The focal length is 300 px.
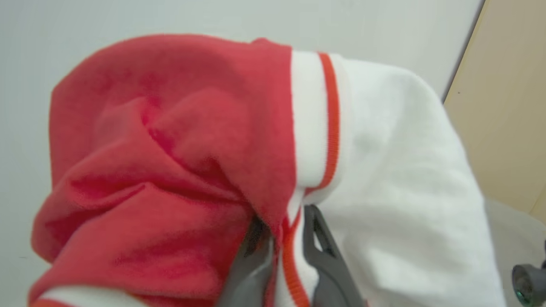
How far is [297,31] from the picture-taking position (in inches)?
32.38

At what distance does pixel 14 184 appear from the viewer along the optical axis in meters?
0.508

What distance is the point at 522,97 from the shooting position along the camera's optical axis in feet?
3.982

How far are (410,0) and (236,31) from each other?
0.751 m

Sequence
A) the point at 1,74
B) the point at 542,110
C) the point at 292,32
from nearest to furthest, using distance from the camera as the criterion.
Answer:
1. the point at 1,74
2. the point at 292,32
3. the point at 542,110

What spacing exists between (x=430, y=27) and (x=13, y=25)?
4.371 ft

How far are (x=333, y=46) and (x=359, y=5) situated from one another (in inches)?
5.81

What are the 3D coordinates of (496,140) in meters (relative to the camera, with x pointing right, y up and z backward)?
(0.984, 0.062, -1.271)

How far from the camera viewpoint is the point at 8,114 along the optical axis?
1.566 ft

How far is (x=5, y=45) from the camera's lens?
454 mm

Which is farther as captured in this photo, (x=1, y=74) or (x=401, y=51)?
(x=401, y=51)

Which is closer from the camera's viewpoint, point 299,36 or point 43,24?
point 43,24

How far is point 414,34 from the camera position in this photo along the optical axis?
121.9 cm

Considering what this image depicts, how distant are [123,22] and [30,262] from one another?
0.493 meters

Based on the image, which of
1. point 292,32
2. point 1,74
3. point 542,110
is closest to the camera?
point 1,74

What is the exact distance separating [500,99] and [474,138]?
7.63 inches

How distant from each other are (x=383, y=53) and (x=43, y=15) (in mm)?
1005

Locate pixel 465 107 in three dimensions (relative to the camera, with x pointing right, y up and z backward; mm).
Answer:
(902, 217, -1375)

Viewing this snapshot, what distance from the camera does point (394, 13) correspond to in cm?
107.2

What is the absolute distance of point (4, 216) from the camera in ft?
1.672

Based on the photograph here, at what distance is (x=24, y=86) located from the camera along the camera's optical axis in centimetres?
48.3

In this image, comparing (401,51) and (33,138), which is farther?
(401,51)

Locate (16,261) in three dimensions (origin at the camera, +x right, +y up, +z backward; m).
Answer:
(-0.494, -0.206, -0.540)
